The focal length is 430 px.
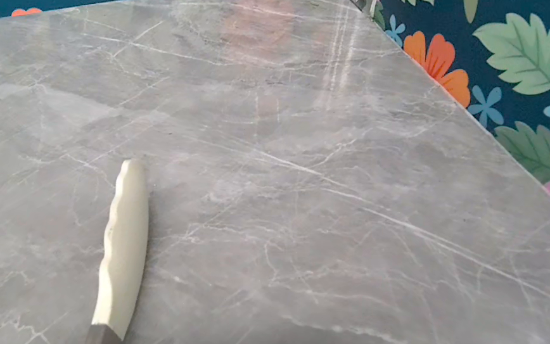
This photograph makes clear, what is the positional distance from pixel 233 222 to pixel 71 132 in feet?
0.419

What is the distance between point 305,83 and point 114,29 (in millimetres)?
173

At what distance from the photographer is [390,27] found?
1.598ft

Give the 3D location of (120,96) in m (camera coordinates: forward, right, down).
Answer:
(0.296, -0.111, -0.051)

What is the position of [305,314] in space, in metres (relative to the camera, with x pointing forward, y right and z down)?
(0.199, 0.013, 0.062)

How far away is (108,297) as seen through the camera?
0.163m

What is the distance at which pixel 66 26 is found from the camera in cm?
35.6

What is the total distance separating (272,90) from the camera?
31.6 centimetres

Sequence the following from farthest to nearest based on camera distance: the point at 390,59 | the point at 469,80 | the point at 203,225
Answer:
1. the point at 469,80
2. the point at 390,59
3. the point at 203,225

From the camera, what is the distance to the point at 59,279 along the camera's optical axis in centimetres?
19.4

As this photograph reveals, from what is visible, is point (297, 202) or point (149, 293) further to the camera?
point (297, 202)

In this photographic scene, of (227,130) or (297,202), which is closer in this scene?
(297,202)

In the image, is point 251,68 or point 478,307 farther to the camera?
point 251,68

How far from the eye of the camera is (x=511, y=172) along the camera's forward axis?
0.917 feet

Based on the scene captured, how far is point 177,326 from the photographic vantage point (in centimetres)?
18.6

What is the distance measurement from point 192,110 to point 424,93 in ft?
0.531

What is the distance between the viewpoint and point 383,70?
344 mm

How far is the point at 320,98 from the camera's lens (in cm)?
31.4

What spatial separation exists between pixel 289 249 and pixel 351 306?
3.9 cm

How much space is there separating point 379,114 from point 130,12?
0.765 ft

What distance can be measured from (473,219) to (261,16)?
237 millimetres

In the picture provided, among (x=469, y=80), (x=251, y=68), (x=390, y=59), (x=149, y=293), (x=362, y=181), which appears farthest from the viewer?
(x=469, y=80)

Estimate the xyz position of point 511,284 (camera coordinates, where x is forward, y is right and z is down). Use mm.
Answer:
(225, 109, 51)
